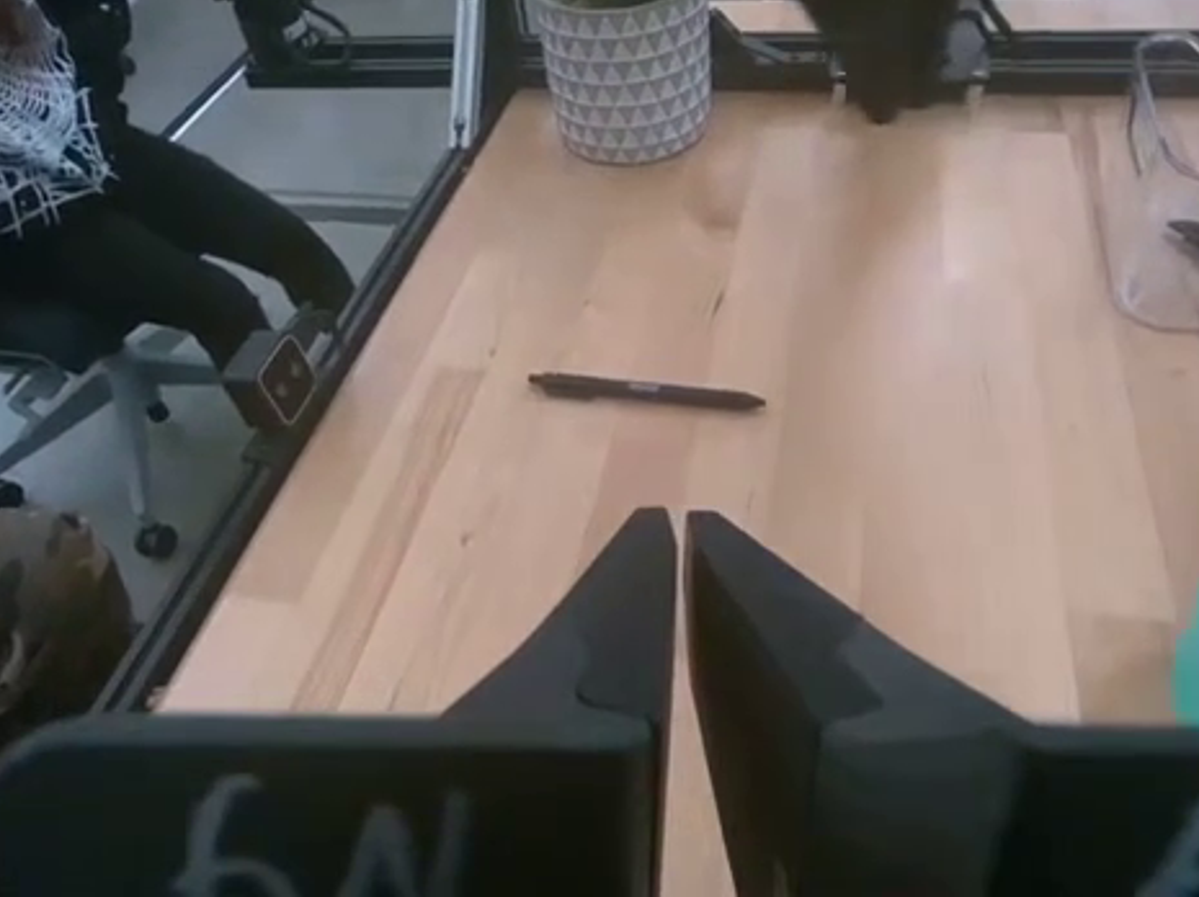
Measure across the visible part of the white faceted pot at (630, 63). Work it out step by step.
Actual span ≈ 12.6 cm
Opposite edges: (549, 80), (710, 62)
Apparent span = √((710 − 549)² + (80 − 62)²) = 162 px
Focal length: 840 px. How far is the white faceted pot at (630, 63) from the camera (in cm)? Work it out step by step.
Distance from the camera = focal length × actual span / apparent span = 840 × 12.6 / 162 = 65.3 cm
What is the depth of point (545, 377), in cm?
51.7
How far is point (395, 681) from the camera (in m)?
0.395
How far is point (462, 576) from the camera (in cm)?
43.2
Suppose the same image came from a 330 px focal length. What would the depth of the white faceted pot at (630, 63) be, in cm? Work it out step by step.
Distance from the camera = focal length × actual span / apparent span = 330 × 12.6 / 162 = 25.7 cm
